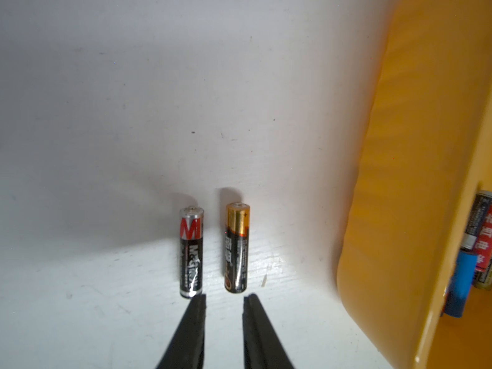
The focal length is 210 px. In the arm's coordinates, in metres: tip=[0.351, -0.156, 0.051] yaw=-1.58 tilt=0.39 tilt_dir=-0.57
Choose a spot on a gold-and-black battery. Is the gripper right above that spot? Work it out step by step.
Gold-and-black battery: at (236, 248)
Going straight down, the gripper lands at: (213, 261)
Gap right in the image ≈ 0.011 m
Gap up in the image ≈ 0.012 m
Image right, in the arm's axes = (cos(yaw), sin(yaw)) = (cos(-1.58), sin(-1.58)) = (-0.009, -1.000)
Image up, in the arm's axes = (-sin(yaw), cos(yaw)) = (1.000, -0.009)
Move = gap right * image right + gap up * image up = 0.011 * (-0.009, -1.000) + 0.012 * (1.000, -0.009) = (0.012, -0.011) m
New position = tip + move = (0.351, -0.156) + (0.012, -0.011) = (0.363, -0.167) m
Length of the move = sqrt(0.012^2 + (-0.011)^2) = 0.016 m
Lined up (within 0.02 m)? 0.016 < 0.02, so yes
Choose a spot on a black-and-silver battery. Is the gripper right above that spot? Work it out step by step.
Black-and-silver battery: at (191, 256)
Going straight down, the gripper lands at: (213, 261)
Gap right in the image ≈ -0.015 m
Gap up in the image ≈ 0.011 m
Image right, in the arm's axes = (cos(yaw), sin(yaw)) = (cos(-1.58), sin(-1.58)) = (-0.009, -1.000)
Image up, in the arm's axes = (-sin(yaw), cos(yaw)) = (1.000, -0.009)
Move = gap right * image right + gap up * image up = -0.015 * (-0.009, -1.000) + 0.011 * (1.000, -0.009) = (0.011, 0.015) m
New position = tip + move = (0.351, -0.156) + (0.011, 0.015) = (0.362, -0.141) m
Length of the move = sqrt(0.011^2 + 0.015^2) = 0.019 m
Lined up (within 0.02 m)? 0.019 < 0.02, so yes
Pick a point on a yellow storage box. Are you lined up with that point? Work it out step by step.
Yellow storage box: at (399, 194)
Going straight down, the gripper lands at: (213, 261)
Gap right in the image ≈ 0.085 m
Gap up in the image ≈ 0.044 m
Image right, in the arm's axes = (cos(yaw), sin(yaw)) = (cos(-1.58), sin(-1.58)) = (-0.009, -1.000)
Image up, in the arm's axes = (-sin(yaw), cos(yaw)) = (1.000, -0.009)
Move = gap right * image right + gap up * image up = 0.085 * (-0.009, -1.000) + 0.044 * (1.000, -0.009) = (0.043, -0.085) m
New position = tip + move = (0.351, -0.156) + (0.043, -0.085) = (0.394, -0.241) m
Length of the move = sqrt(0.043^2 + (-0.085)^2) = 0.095 m
Lined up (within 0.02 m)? 0.095 >= 0.02, so no
